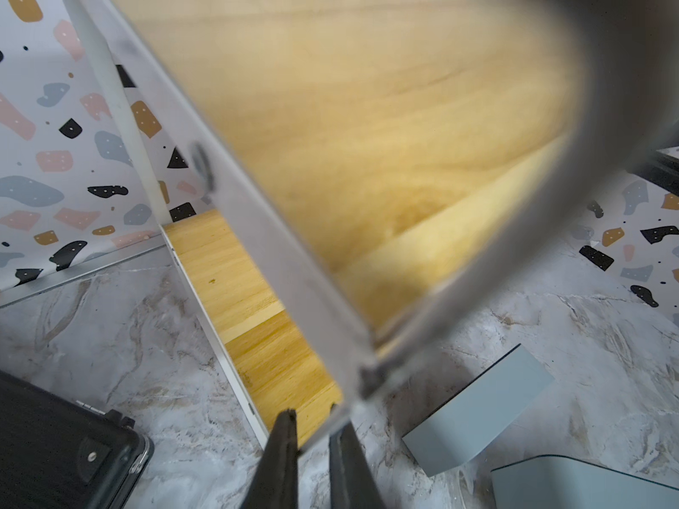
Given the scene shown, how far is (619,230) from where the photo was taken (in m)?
0.594

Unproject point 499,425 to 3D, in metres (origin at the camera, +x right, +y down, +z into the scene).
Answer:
(0.140, 0.142, 0.260)

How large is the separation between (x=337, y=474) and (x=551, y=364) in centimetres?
48.4

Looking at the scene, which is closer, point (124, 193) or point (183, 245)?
point (183, 245)

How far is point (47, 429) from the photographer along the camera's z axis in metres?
0.211

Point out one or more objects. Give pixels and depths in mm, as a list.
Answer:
- black case (0, 432): 202 mm
- shelf (221, 272): 218 mm

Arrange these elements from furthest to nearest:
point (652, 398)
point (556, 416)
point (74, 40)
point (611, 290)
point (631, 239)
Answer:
point (631, 239) → point (611, 290) → point (652, 398) → point (556, 416) → point (74, 40)

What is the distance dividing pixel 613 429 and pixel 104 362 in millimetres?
636

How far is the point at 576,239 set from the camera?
25.48 inches

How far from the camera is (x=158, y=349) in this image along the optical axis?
12.59 inches

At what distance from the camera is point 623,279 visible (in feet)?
2.017

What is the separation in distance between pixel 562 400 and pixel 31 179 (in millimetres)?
697

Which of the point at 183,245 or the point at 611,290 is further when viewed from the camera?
the point at 611,290

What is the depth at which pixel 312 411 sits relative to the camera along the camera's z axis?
6.89 inches

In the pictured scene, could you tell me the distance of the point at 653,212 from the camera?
553 millimetres

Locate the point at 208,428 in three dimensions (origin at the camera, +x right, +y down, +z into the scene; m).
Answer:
(-0.141, 0.174, 0.287)

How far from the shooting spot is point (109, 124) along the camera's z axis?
30.4cm

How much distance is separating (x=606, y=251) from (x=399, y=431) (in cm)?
57.7
